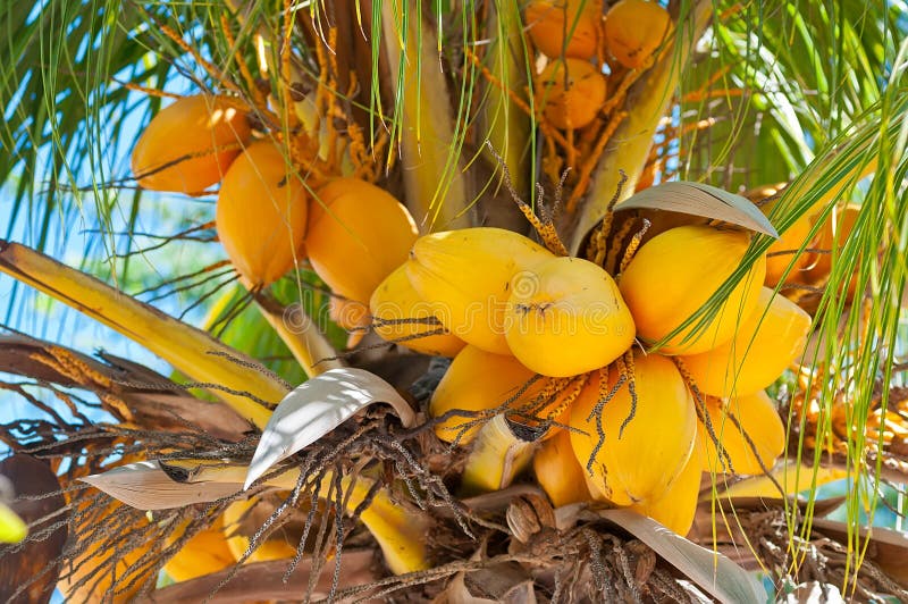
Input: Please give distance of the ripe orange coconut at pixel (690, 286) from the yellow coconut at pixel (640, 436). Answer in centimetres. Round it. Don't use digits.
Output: Twenty-two centimetres.
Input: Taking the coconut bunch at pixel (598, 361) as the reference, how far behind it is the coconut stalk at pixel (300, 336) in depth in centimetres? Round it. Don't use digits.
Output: Sixty centimetres.
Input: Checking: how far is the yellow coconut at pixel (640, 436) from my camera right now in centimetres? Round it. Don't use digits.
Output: Two hundred two centimetres.
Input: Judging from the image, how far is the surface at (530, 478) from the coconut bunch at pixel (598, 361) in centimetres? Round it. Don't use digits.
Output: Forty centimetres.
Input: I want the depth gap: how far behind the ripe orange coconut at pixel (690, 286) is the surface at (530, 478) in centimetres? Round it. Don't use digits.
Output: Thirty-five centimetres.
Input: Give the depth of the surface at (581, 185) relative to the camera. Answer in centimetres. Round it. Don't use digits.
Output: Two hundred fifty-five centimetres.
